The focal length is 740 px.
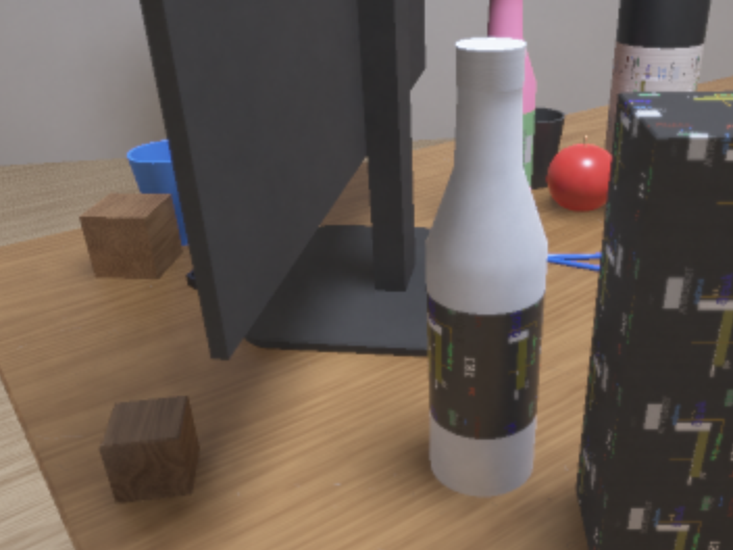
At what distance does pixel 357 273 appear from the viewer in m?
0.634

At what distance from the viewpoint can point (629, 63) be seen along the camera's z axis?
2.423 feet

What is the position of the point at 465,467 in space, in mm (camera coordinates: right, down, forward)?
(53, 104, 389)

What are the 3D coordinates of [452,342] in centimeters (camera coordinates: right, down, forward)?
(4.3, 3.3, 35.9)

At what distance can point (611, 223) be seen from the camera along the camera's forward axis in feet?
1.018

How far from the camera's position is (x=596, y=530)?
13.17 inches

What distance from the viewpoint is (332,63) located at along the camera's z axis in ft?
1.504

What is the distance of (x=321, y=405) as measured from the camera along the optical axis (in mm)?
483

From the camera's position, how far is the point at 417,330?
0.543 m

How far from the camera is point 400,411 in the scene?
47.1 centimetres

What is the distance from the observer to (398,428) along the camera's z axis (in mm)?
455
